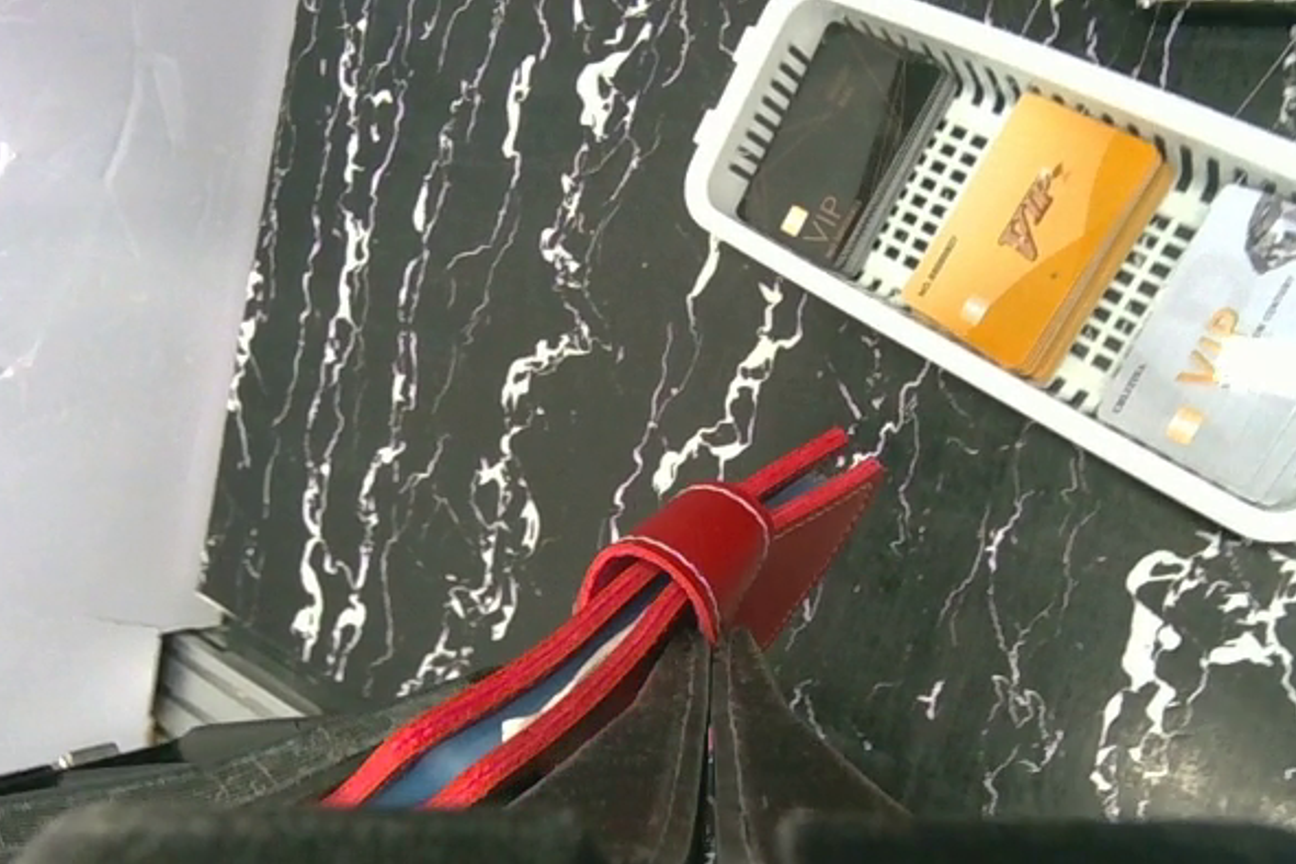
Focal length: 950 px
Is the orange credit card seen at <1053, 209> more than 4cm wide from edge to edge? Answer: yep
In this wrist photo, which way must the orange credit card seen at <1053, 209> be shifted sideways to sit at the horizontal centre? Answer: left
